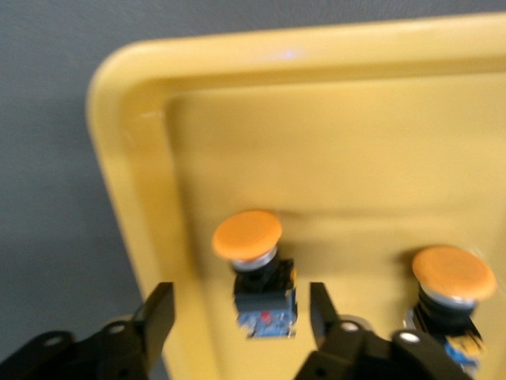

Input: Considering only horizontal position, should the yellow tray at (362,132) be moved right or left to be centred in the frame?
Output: Left.
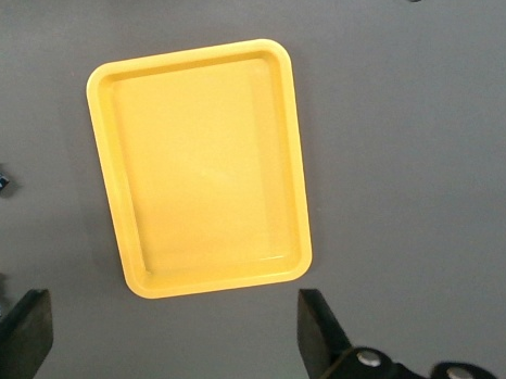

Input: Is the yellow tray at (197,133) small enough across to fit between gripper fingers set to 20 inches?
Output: Yes.
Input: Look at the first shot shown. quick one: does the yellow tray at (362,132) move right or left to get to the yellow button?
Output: Left.
